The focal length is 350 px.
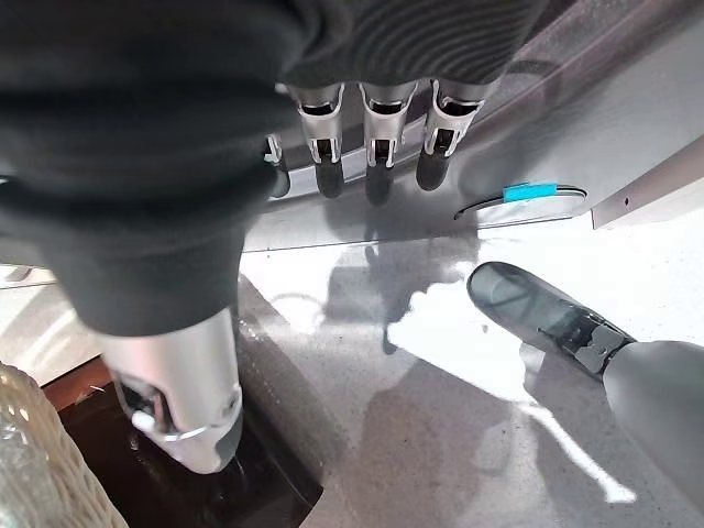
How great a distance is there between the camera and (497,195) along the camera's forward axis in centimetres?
28.2

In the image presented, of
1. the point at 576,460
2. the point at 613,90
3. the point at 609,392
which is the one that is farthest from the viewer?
the point at 576,460

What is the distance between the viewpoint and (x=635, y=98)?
0.494 feet

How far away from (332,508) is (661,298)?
47.4cm

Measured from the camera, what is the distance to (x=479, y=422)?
43.3cm

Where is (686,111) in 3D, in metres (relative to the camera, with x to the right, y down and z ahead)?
(0.165, -0.079, 0.159)

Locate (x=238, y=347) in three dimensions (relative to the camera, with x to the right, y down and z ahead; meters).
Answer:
(-0.153, 0.104, 0.550)

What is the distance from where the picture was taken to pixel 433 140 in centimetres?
13.4

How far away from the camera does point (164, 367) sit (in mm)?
69

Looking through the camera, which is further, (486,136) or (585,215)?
(585,215)

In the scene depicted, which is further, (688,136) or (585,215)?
(585,215)

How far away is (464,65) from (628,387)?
26.1cm

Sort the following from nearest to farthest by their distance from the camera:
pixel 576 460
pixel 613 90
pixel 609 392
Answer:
pixel 613 90
pixel 609 392
pixel 576 460

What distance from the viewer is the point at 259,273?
0.554m

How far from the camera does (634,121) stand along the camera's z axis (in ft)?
0.556

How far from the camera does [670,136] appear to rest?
0.185 m

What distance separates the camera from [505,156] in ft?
0.674

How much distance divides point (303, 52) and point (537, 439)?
0.483m

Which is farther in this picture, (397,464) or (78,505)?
(397,464)

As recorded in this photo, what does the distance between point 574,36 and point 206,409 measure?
165 mm

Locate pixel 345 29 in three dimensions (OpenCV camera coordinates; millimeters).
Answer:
(2, -44, 61)

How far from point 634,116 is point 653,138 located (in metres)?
0.036

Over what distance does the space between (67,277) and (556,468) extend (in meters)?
0.505
